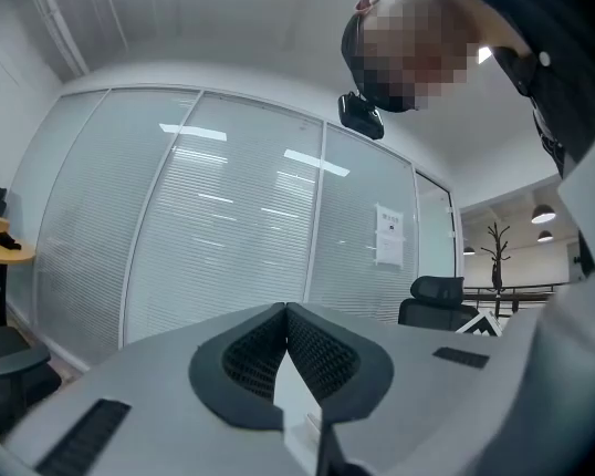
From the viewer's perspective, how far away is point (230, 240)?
0.91m

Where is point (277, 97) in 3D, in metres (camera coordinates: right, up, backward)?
(-0.157, 1.184, -1.131)

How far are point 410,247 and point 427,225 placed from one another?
0.44 metres

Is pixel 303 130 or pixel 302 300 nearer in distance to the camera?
pixel 302 300

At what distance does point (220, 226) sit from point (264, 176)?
1.394ft

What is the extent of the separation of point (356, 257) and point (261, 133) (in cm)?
112.0

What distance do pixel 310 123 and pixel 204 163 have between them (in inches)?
35.46

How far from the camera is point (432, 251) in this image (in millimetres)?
1505

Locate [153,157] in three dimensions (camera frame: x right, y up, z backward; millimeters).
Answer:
(-949, 515, -799)

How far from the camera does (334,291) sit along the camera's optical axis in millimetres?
1066

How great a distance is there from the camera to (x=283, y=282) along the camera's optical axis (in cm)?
97.7

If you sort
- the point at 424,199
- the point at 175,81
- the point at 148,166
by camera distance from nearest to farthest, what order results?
1. the point at 148,166
2. the point at 175,81
3. the point at 424,199

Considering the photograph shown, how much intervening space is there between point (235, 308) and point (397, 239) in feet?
4.28

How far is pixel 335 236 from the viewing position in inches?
44.01

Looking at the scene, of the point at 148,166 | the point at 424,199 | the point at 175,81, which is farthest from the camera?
the point at 424,199

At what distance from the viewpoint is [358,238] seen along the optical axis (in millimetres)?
1174

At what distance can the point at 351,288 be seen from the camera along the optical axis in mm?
1107

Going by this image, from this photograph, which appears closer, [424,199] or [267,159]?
[267,159]

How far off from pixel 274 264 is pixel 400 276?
103.7 centimetres

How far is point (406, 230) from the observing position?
1350mm

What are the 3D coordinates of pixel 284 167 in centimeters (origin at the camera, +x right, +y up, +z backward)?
(-8.3, 47.8, -107.2)

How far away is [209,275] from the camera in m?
0.86

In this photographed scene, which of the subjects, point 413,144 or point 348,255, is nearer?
point 348,255
